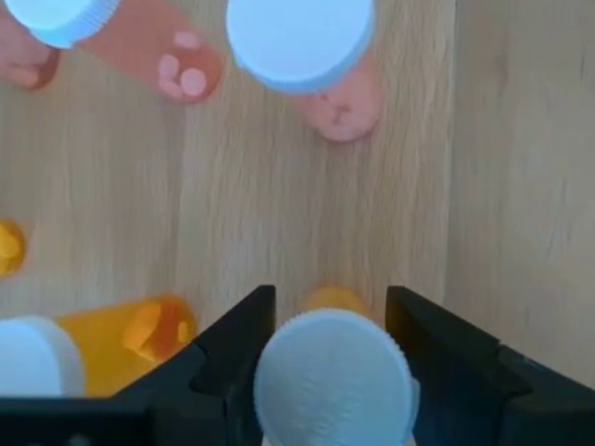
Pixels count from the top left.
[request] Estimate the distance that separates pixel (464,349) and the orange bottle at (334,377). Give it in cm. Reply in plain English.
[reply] It's about 2.2 centimetres.
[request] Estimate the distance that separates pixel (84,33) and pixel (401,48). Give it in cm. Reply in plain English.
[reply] It's about 8.4 centimetres.
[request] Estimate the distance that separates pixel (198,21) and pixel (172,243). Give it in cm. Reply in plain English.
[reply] It's about 7.4 centimetres.
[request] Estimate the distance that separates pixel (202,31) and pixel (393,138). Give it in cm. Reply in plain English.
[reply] It's about 7.2 centimetres.
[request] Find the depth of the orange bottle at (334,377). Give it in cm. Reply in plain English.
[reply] Looks like 6.9 centimetres.
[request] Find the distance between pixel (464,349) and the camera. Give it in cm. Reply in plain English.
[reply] Its depth is about 7.2 centimetres.
